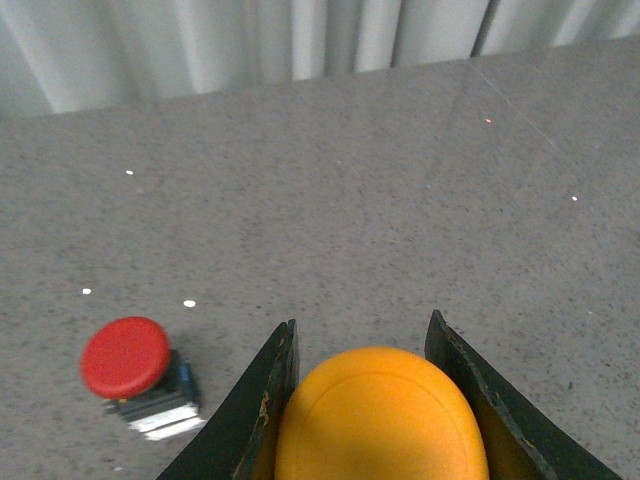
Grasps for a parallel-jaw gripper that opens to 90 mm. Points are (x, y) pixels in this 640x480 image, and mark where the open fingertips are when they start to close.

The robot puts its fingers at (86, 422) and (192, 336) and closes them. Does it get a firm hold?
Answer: Yes

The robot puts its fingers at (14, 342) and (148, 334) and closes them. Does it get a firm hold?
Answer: No

